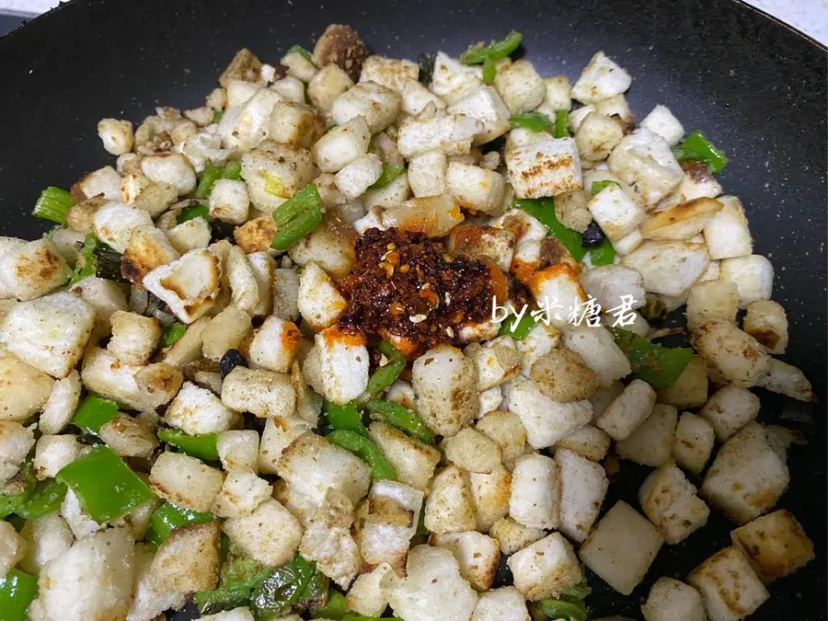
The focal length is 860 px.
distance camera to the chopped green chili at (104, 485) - 25.3 centimetres
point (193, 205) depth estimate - 31.5 centimetres
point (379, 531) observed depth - 24.7 centimetres
